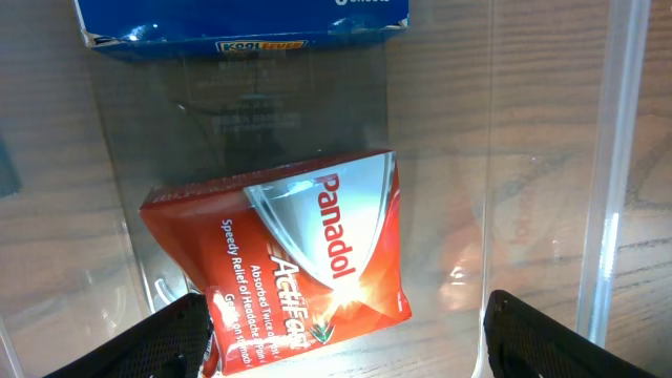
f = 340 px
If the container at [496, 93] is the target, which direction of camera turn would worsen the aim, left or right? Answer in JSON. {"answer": "left"}
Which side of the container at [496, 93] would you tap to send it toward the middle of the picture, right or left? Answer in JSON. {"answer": "right"}
